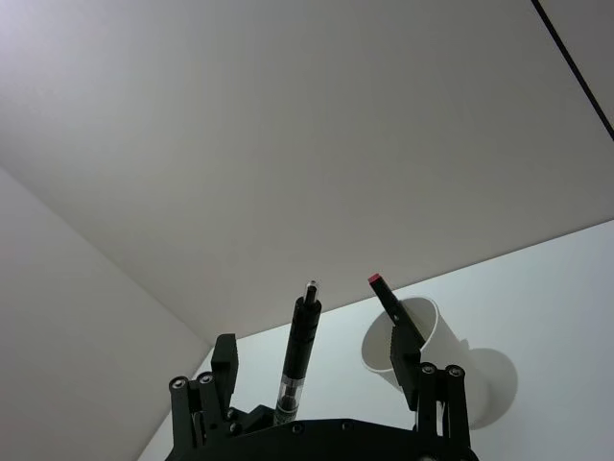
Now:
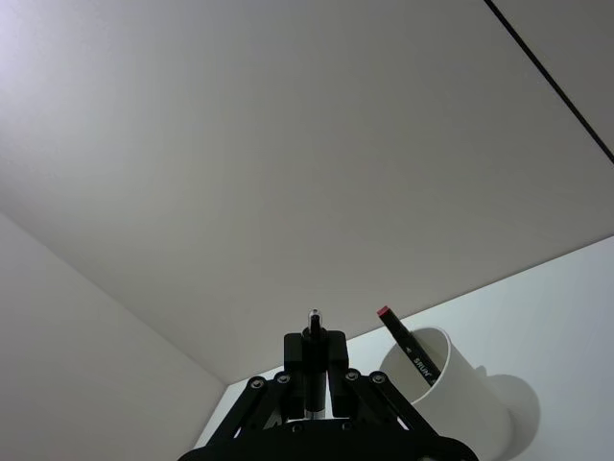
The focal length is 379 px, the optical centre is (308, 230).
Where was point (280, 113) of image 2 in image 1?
[287, 68]
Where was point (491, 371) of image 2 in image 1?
[474, 344]
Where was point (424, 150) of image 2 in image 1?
[432, 118]
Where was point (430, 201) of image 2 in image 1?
[432, 172]
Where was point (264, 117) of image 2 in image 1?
[270, 71]
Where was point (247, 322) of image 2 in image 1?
[239, 281]
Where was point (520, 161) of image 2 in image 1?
[528, 137]
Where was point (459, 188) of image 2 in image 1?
[463, 161]
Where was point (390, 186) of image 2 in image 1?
[394, 154]
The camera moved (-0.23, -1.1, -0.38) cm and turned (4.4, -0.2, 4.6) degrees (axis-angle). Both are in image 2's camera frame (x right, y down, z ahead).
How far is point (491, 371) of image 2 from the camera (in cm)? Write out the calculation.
Same point in image 1: (474, 344)
Lens distortion: small
Without the rotation = (474, 344) rotated by (-4.4, 0.2, -4.6) degrees = (490, 362)
Parallax in y = 362 - 371 = -9 px, too small to triangulate
Depth: about 39.6 cm
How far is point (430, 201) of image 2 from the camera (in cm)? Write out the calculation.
Same point in image 1: (432, 172)
Lens distortion: small
Without the rotation = (432, 172) rotated by (-4.4, 0.2, -4.6) degrees = (428, 192)
Parallax in y = 192 - 201 = -9 px, too small to triangulate
Depth: about 45.3 cm
